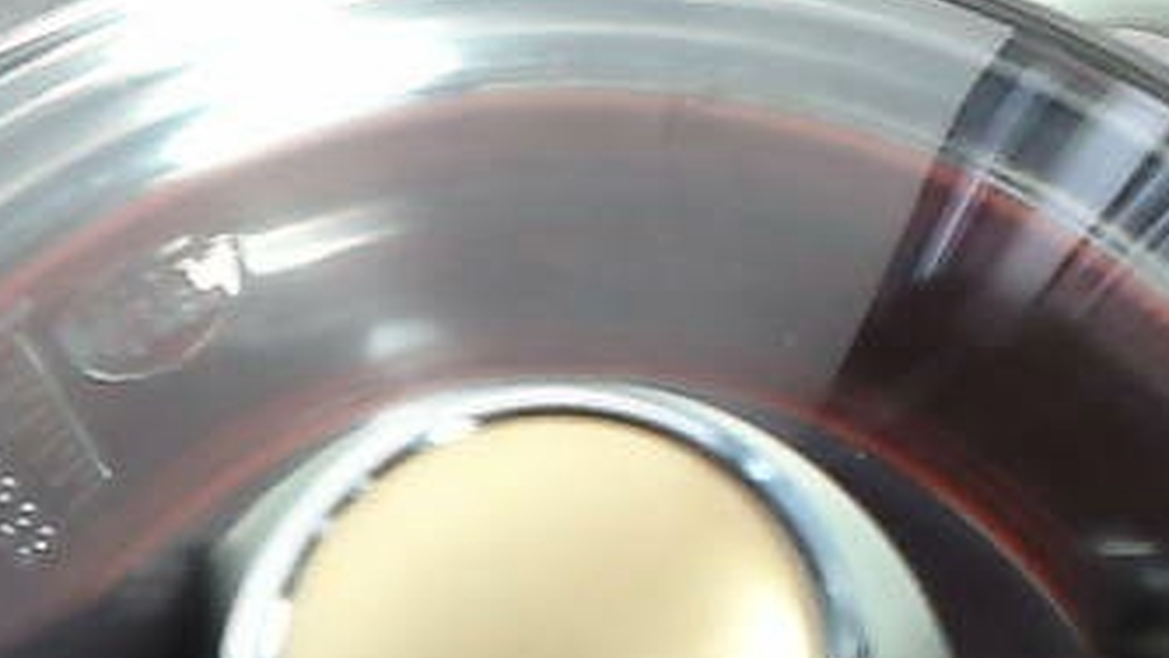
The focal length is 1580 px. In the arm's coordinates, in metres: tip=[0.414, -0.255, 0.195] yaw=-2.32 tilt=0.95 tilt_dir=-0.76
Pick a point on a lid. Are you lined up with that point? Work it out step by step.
Lid: pixel (820, 190)
Spot straight below the gripper: (654, 585)
Gap right in the image: about 0.023 m
Gap up in the image: about 0.078 m
Image right, in the arm's axes = (cos(yaw), sin(yaw)) = (cos(-2.32), sin(-2.32)) = (-0.681, -0.732)
Image up, in the arm's axes = (-sin(yaw), cos(yaw)) = (0.732, -0.681)
Move = gap right * image right + gap up * image up = 0.023 * (-0.681, -0.732) + 0.078 * (0.732, -0.681) = (0.041, -0.070) m
Goal = tip + move = (0.414, -0.255) + (0.041, -0.070) = (0.455, -0.325) m
Length of the move = sqrt(0.041^2 + (-0.070)^2) = 0.081 m
Lined up (within 0.02 m)? 0.081 >= 0.02, so no
